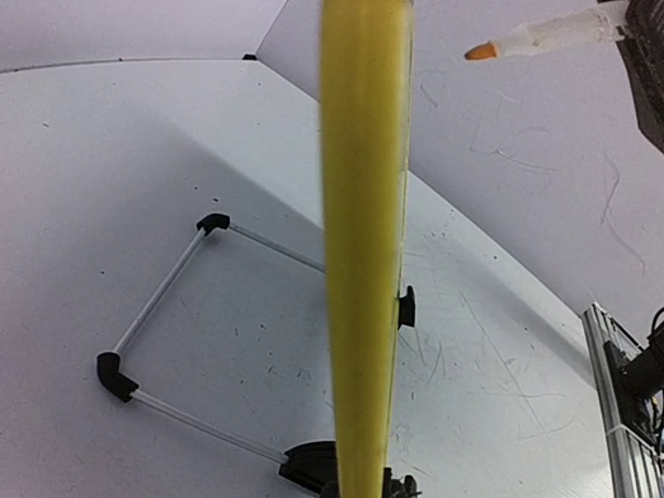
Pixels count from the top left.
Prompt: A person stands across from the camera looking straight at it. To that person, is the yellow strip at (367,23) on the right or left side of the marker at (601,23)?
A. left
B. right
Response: B

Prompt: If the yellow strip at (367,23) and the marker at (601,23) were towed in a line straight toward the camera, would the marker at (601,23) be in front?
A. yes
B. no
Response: B

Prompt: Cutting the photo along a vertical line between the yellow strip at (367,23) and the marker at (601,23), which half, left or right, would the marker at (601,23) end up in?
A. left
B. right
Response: B

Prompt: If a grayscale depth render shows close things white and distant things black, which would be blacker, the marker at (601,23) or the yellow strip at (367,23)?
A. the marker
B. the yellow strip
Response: A

